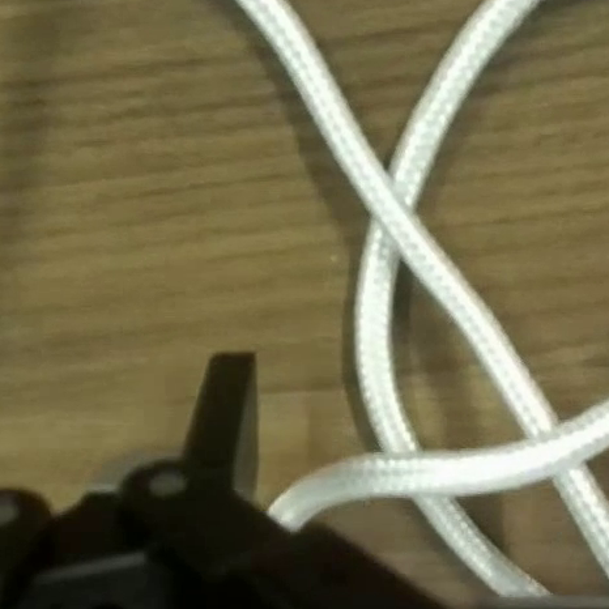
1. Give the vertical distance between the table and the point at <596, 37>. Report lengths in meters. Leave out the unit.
0.000
